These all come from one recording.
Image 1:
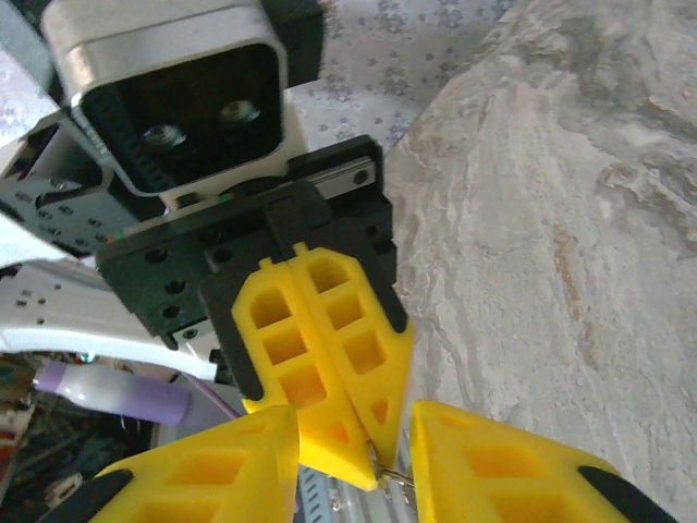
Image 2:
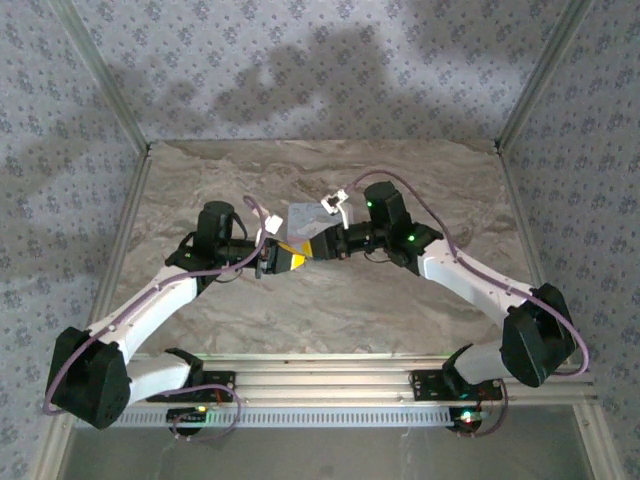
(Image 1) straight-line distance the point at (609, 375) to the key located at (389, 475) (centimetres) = 24
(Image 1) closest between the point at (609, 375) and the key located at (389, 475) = key located at (389, 475)
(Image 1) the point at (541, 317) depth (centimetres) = 33
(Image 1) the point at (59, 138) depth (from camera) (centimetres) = 21
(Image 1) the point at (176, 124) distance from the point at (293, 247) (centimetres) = 5
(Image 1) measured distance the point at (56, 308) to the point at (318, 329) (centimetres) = 37
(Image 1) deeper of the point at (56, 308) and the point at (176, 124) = point at (56, 308)
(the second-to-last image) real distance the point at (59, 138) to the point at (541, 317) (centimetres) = 33
